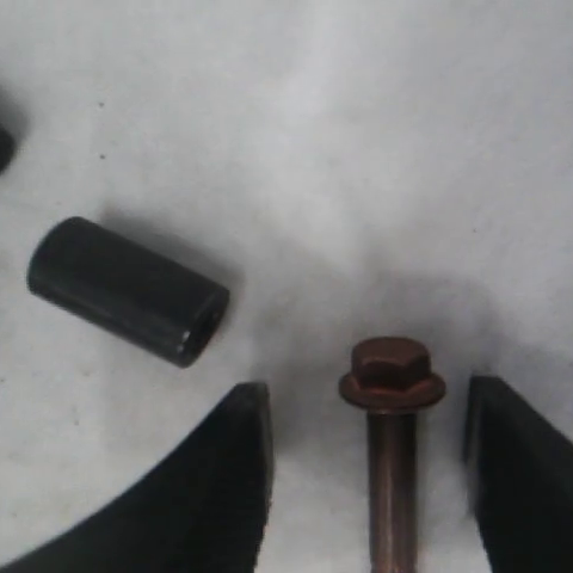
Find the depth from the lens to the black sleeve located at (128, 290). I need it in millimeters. About 111 millimeters
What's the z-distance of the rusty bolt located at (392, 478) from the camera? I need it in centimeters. About 11.6 centimeters
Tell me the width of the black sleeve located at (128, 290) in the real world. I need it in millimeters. About 17 millimeters
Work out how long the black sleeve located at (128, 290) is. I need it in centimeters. About 3.6 centimeters
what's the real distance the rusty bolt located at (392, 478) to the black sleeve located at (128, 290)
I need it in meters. About 0.062 meters
